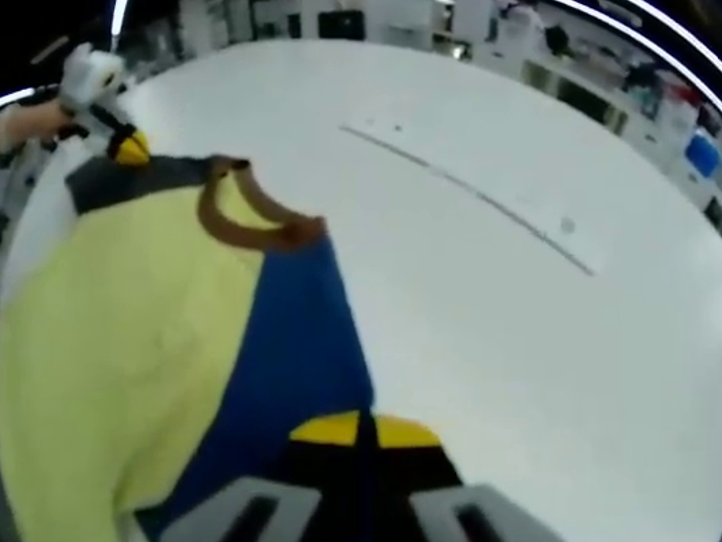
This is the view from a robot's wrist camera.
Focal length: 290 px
Q: what depth is the surface at (538, 443) at
Use millimetres.
A: Roughly 107 mm
Q: How much larger is the depth of the surface at (461, 153) than that of the surface at (305, 327)? Use millimetres.
A: Roughly 121 mm
Q: From where this photo was taken, how far away is the surface at (560, 375)? Use millimetres.
A: Roughly 129 mm
Q: i need the depth for the surface at (488, 386)
Use millimetres.
A: Roughly 129 mm
